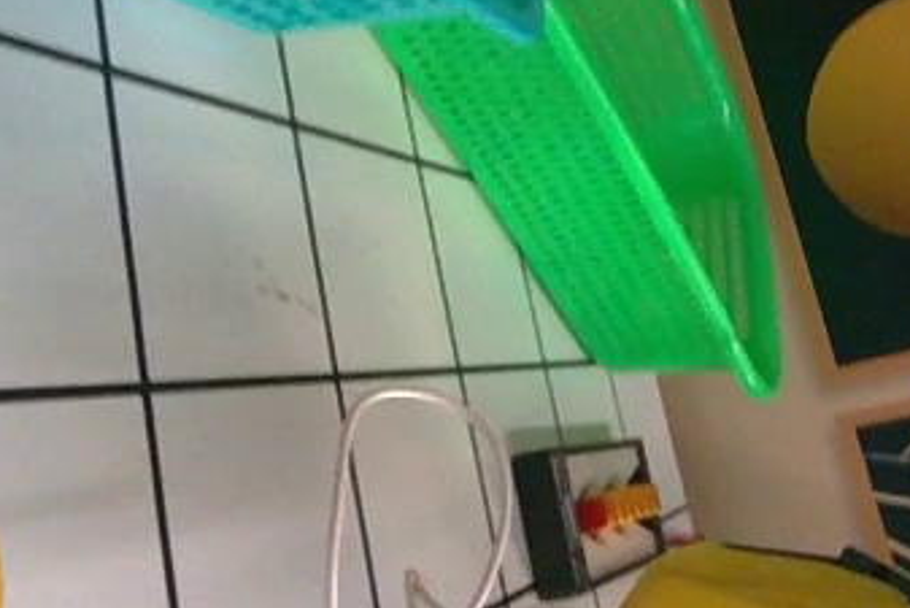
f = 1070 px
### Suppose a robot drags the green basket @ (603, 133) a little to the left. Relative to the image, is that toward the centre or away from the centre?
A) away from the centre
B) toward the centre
B)

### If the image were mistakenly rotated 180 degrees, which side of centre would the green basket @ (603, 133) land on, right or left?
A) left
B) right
A)

